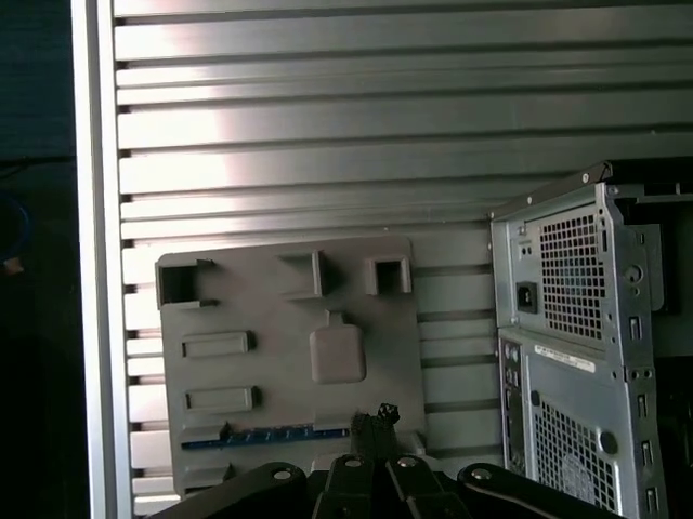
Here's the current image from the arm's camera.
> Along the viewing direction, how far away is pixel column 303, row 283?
In this image, the depth of pixel column 303, row 283 is roughly 366 mm.
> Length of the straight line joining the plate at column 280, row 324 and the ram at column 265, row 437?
The distance of the plate at column 280, row 324 from the ram at column 265, row 437 is about 92 mm.
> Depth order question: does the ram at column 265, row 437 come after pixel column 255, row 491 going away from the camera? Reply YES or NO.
YES
